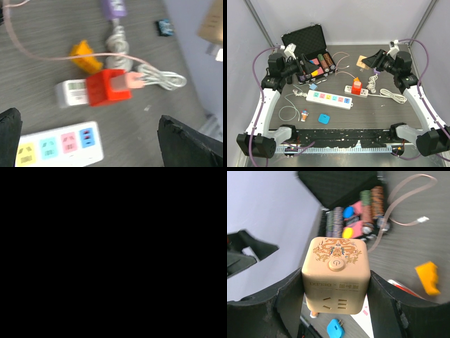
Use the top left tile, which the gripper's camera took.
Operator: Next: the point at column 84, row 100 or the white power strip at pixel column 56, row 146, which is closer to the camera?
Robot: the white power strip at pixel column 56, row 146
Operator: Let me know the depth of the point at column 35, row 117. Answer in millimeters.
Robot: 430 mm
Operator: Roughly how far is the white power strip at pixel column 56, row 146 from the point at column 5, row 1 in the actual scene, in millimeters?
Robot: 279 mm
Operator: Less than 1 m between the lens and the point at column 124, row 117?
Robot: yes
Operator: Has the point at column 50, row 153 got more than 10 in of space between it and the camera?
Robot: yes
